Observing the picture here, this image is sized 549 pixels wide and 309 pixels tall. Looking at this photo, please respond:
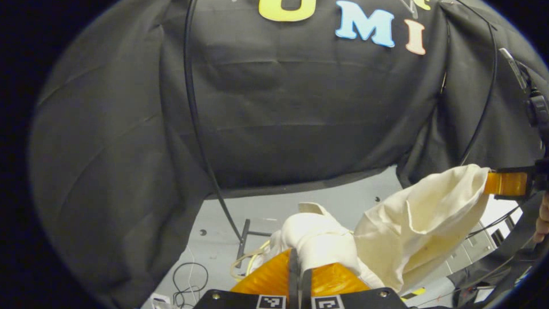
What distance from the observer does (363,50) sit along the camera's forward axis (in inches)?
27.67

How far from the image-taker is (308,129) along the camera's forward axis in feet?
3.33

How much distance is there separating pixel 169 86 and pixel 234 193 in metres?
0.89

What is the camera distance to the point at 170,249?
807mm

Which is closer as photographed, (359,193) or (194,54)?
(194,54)

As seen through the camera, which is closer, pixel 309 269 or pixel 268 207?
pixel 309 269

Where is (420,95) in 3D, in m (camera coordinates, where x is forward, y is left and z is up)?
(0.856, -0.931, 0.458)

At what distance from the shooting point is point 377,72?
778 millimetres

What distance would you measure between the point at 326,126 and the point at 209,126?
0.66 m

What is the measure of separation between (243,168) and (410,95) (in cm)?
121.3

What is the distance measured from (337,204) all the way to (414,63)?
1180 millimetres

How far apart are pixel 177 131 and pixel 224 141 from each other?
28.9 centimetres

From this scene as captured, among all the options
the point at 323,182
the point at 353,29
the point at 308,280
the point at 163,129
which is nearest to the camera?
the point at 308,280

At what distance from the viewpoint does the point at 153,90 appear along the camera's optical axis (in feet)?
2.33

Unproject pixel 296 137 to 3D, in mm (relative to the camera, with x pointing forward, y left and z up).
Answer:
(1042, -127, 115)

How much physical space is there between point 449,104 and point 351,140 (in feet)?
2.56

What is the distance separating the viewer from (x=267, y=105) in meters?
0.90

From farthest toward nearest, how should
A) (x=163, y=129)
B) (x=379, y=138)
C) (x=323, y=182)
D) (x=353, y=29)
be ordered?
1. (x=323, y=182)
2. (x=379, y=138)
3. (x=163, y=129)
4. (x=353, y=29)

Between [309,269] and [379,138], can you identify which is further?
[379,138]

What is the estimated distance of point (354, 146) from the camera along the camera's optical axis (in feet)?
3.69

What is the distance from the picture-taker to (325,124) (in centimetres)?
100.0

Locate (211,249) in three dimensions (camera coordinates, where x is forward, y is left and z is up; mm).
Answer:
(902, 394, -625)

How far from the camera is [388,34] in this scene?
2.023 feet
